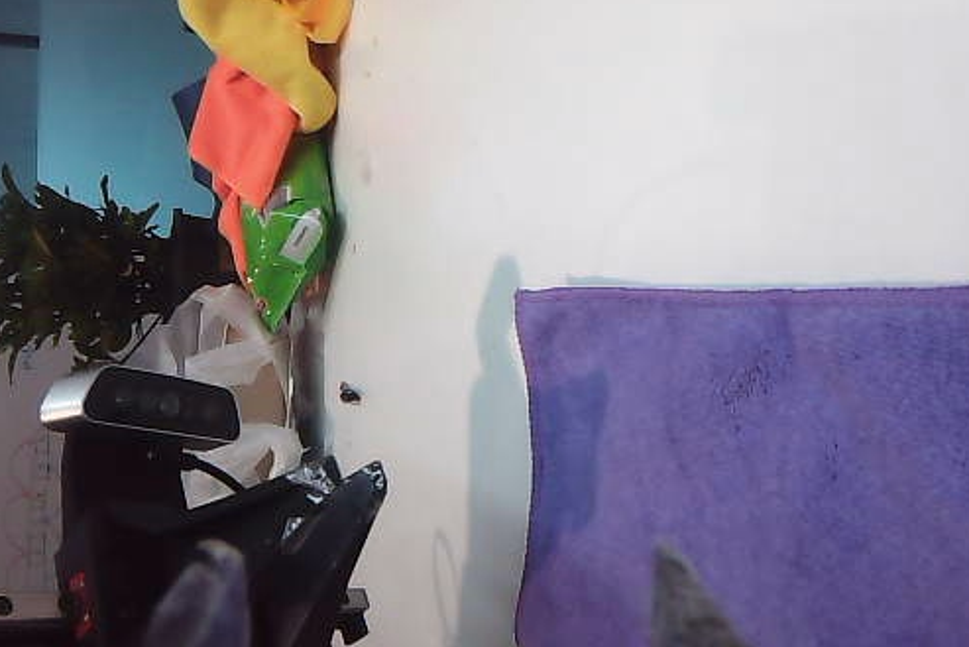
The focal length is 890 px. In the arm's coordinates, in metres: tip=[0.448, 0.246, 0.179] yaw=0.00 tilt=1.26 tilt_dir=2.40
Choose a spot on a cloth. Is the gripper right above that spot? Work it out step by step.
Cloth: pixel (838, 486)
Where the gripper would land: right of the picture
Error right in the picture ≈ -0.088 m
Error up in the picture ≈ -0.013 m
Picture right, in the arm's axes = (cos(yaw), sin(yaw)) = (cos(0.00), sin(0.00)) = (1.000, 0.000)
Picture up, in the arm's axes = (-sin(yaw), cos(yaw)) = (0.000, 1.000)
Move = error right · picture right + error up · picture up = -0.088 · (1.000, 0.000) + (-0.013) · (0.000, 1.000) = (-0.088, -0.013) m
Target = tip + move = (0.448, 0.246) + (-0.088, -0.013) = (0.360, 0.233) m
Distance to move = √((-0.088)² + (-0.013)²) = 0.089 m
Lined up (within 0.02 m)? 0.089 ≥ 0.02, so no
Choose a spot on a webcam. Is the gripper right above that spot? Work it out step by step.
Webcam: pixel (144, 406)
Where the gripper would land: right of the picture
Error right in the picture ≈ -0.288 m
Error up in the picture ≈ -0.006 m
Picture right, in the arm's axes = (cos(yaw), sin(yaw)) = (cos(0.00), sin(0.00)) = (1.000, 0.000)
Picture up, in the arm's axes = (-sin(yaw), cos(yaw)) = (0.000, 1.000)
Move = error right · picture right + error up · picture up = -0.288 · (1.000, 0.000) + (-0.006) · (0.000, 1.000) = (-0.288, -0.006) m
Target = tip + move = (0.448, 0.246) + (-0.288, -0.006) = (0.160, 0.240) m
Distance to move = √((-0.288)² + (-0.006)²) = 0.288 m
Lined up (within 0.02 m)? 0.288 ≥ 0.02, so no
